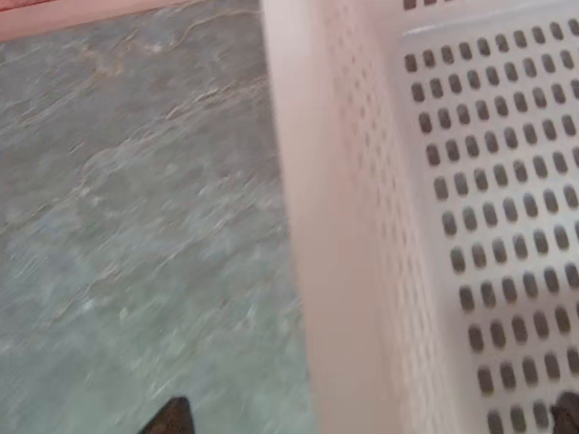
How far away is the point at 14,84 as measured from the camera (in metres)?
0.283

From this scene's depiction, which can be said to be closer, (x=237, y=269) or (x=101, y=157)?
(x=237, y=269)

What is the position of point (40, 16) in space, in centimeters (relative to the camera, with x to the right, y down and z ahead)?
(-13.7, -10.7, 28.9)

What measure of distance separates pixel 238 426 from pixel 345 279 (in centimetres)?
12.3

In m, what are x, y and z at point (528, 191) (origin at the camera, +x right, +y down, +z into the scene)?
(0.112, -0.011, 0.213)

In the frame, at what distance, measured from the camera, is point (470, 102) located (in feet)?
0.738

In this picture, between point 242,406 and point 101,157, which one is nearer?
point 242,406

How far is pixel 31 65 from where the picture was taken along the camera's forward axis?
0.930 ft

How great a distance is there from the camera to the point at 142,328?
0.242 m

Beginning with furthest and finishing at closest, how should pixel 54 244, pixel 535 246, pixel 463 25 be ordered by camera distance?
pixel 54 244 > pixel 463 25 > pixel 535 246

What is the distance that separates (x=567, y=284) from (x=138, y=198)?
8.05 inches

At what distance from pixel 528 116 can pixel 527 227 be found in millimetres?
51

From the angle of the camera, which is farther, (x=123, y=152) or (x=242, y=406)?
(x=123, y=152)

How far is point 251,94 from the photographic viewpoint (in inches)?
10.00

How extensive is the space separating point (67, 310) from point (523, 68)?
0.243 meters

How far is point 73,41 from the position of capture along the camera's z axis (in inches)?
11.07

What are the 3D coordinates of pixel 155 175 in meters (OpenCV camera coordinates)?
(-0.064, -0.021, 0.256)

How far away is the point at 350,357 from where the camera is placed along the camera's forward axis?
0.123 metres

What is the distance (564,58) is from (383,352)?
0.181 meters

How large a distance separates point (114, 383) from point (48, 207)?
0.087 meters

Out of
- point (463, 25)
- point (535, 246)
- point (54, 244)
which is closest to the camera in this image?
point (535, 246)

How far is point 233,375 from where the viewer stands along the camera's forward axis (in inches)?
9.04

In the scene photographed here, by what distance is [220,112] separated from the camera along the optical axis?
0.256m
